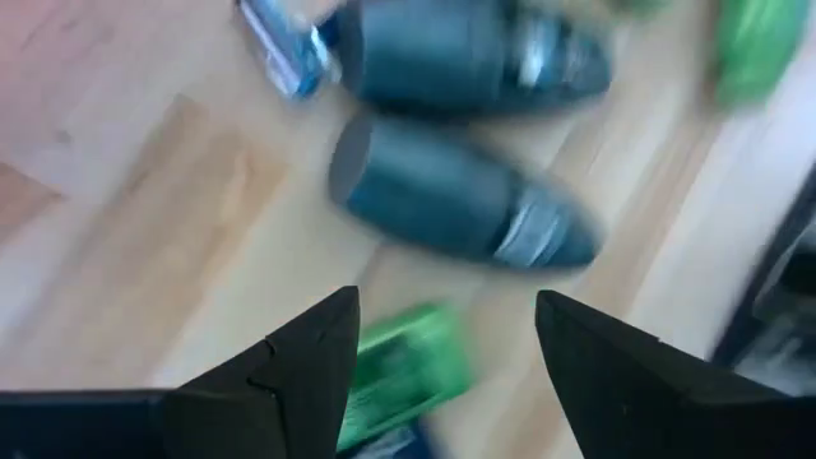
### Distance from the jaw tips to the green tube at column 760, row 33 along the approach axis, in centimeters? Format: JSON
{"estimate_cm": 10.5}

### Give me the side offset to the green tube at column 760, row 33, measured from the fingertips. I need it in centimeters. Format: JSON Use signs: + is right.
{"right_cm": 14.5}

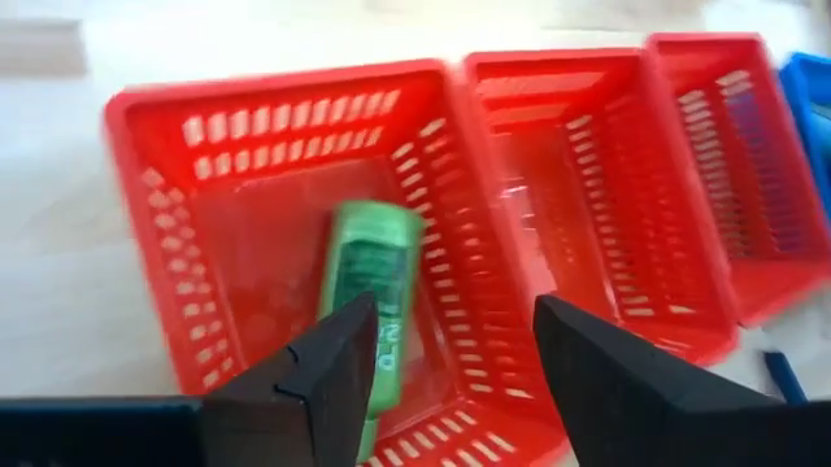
### Distance from the jaw tips to the green tube along the approach axis, in centimeters? Format: JSON
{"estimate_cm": 5.9}

### Give me the side offset to the green tube, measured from the fingertips. I need it in centimeters. Format: JSON Positive means right.
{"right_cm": -2.6}

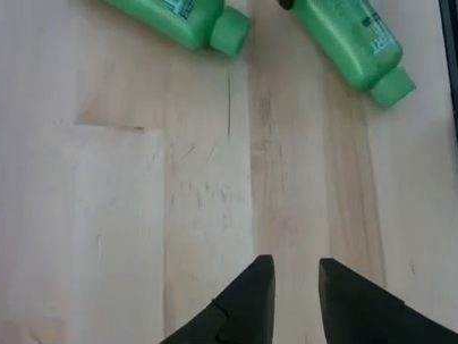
### Distance from the jaw tips to the green tube at column 201, row 23 along the approach axis, in centimeters? Format: JSON
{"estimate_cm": 11.1}

### Give me the side offset to the green tube at column 201, row 23, measured from the fingertips. I need it in centimeters. Format: JSON Count right as positive.
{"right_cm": -4.3}

